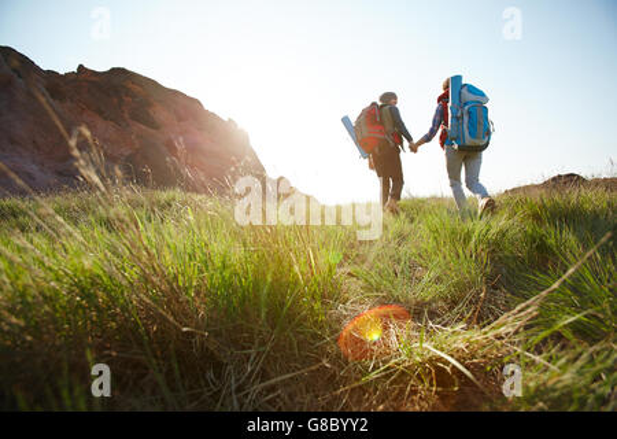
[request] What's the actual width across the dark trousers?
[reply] about 0.40 metres
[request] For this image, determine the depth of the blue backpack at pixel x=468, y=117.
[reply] about 3.30 metres
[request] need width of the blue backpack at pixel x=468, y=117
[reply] about 0.42 metres
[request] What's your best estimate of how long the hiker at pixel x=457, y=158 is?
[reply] about 1.54 metres
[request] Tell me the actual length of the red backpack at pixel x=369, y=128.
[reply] about 0.76 metres
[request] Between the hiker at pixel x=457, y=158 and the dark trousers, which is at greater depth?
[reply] the dark trousers
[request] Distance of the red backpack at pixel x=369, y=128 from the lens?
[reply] about 4.62 metres
